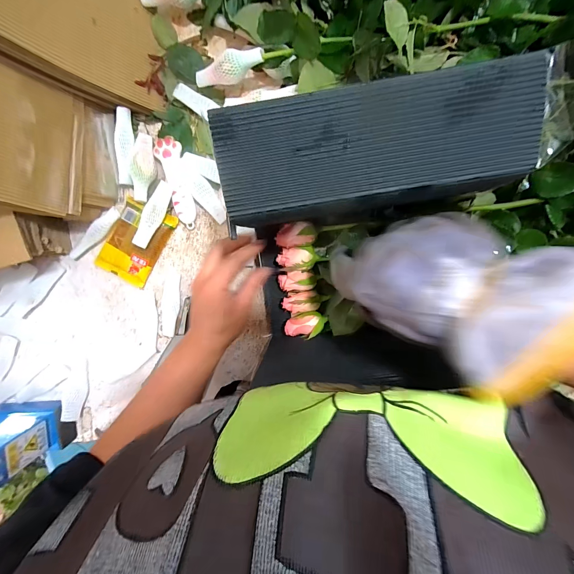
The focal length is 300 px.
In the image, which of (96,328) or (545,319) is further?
(96,328)

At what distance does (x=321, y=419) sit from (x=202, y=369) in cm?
19.8

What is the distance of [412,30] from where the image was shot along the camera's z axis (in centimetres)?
27.6

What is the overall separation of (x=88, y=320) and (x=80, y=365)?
67 mm

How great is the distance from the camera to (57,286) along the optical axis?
427mm

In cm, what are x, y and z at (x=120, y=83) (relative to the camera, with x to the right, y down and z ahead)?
(-19.6, -24.0, 35.1)

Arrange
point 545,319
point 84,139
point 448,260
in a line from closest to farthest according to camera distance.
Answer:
point 545,319 < point 448,260 < point 84,139

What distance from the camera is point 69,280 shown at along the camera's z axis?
0.427 metres

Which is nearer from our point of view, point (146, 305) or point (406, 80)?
point (406, 80)

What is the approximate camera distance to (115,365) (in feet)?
1.425

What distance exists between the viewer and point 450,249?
188 mm

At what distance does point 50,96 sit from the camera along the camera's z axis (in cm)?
31.8

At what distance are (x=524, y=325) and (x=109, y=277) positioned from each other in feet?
1.502

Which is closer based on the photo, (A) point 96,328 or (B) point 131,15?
(B) point 131,15

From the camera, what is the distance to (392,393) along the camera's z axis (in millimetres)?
163

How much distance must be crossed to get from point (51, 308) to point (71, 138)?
0.240m

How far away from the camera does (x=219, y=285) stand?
31.1cm

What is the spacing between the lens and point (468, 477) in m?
0.125

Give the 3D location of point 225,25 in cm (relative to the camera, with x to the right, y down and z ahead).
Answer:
(-7.5, -32.0, 36.5)

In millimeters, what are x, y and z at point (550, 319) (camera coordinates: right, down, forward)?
(123, 15, 139)

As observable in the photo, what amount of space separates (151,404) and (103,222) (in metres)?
0.254

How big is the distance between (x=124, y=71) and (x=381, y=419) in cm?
44.9

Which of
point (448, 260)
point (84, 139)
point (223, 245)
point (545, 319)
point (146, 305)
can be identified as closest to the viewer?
point (545, 319)
